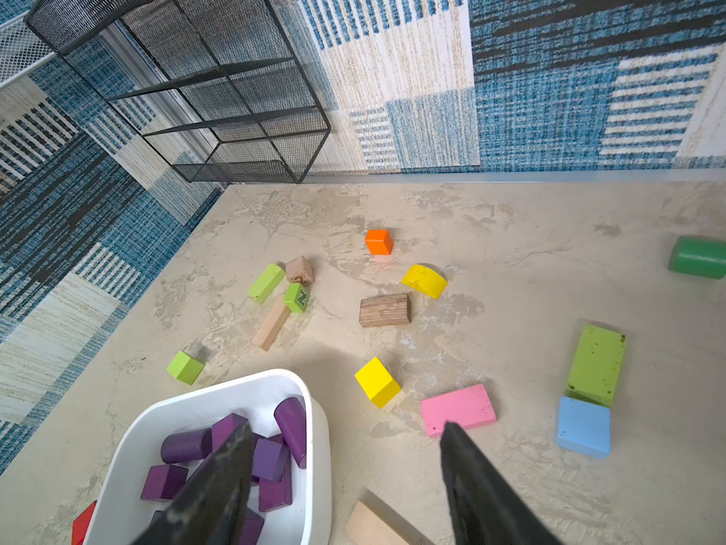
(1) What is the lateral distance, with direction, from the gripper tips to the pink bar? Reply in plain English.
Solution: 10.2 cm to the right.
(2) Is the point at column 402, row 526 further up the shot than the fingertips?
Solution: No.
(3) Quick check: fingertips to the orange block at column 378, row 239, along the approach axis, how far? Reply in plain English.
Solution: Roughly 32.7 cm.
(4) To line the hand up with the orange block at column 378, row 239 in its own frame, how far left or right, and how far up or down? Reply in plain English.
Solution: To center the orange block at column 378, row 239 on the tool axis, the gripper moves 3.8 cm to the right and 6.3 cm down.
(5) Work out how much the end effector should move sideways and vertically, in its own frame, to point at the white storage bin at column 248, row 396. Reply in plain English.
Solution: It's 11.6 cm to the left and 18.9 cm down in the gripper's frame.
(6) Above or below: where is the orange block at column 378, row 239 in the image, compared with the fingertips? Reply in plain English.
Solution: In the image, the orange block at column 378, row 239 is above the fingertips.
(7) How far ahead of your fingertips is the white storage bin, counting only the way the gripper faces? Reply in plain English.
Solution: Approx. 19.0 cm.
